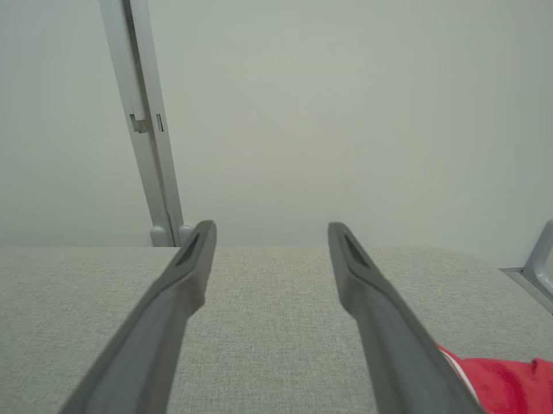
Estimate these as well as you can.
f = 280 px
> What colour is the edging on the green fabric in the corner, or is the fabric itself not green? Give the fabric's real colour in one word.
Red
> Report the point-to-point distance between the garment at column 538, row 379 and the spot at pixel column 210, row 25. Measure in centimeters. No need to be exact. Just the number.
61
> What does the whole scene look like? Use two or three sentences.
A speckled grey surface stretches out beneath two grey gripper fingers, with a plain pale wall or panel behind it. A metallic strip runs up the wall on the left. Some red fabric with a white edge shows in the bottom right corner.
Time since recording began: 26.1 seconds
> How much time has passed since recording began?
26.1 seconds have passed since recording began.
> Relative to the camera, is the spot at pixel column 391, row 397 farther off than the garment at column 538, row 379? Answer yes or no.
no
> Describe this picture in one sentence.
Two grey gripper fingers reach out over a speckled grey surface in front of a pale wall, with a bit of red fabric at the lower right.
